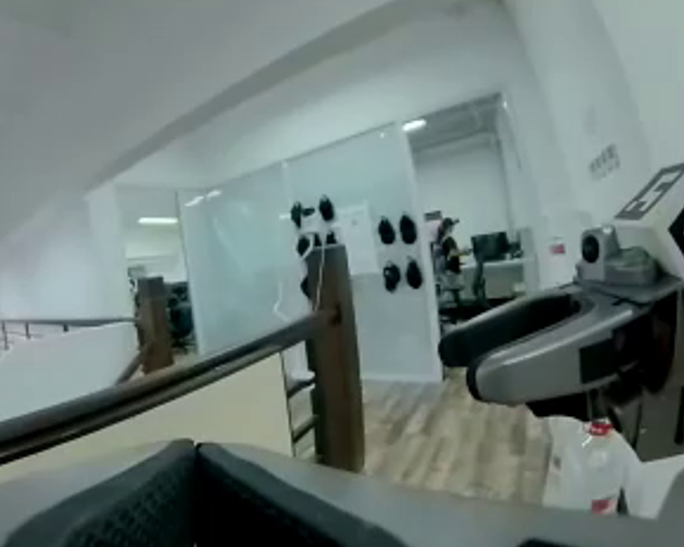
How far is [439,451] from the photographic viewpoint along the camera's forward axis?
2.244 m

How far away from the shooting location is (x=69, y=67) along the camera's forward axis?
2.153 m

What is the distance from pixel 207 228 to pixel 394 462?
11.199 feet

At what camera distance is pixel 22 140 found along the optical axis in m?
2.651

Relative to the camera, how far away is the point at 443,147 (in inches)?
228.14

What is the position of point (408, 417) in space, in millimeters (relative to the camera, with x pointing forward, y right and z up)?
(2771, 541, -1076)

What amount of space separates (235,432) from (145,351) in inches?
71.53

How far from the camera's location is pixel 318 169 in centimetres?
371.0

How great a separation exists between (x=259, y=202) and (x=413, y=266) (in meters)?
1.823

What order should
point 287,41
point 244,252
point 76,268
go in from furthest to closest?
point 244,252 > point 76,268 > point 287,41

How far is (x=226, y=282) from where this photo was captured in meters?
4.289

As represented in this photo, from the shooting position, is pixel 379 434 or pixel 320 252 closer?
pixel 320 252

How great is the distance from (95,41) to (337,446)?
10.441ft

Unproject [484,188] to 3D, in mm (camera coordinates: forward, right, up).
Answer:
(5663, 2187, 1248)

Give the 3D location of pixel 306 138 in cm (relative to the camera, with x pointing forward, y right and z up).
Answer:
(364.3, -30.9, 139.6)

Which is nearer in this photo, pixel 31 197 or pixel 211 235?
pixel 31 197

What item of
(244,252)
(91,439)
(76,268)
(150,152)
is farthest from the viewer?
(244,252)

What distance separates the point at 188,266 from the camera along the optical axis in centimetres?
398.4

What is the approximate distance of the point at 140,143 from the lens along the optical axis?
1933mm

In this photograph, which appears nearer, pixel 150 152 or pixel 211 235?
pixel 150 152

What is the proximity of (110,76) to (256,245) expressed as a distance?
2468mm

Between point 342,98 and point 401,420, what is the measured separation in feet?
9.519

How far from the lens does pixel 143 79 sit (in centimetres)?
184.4
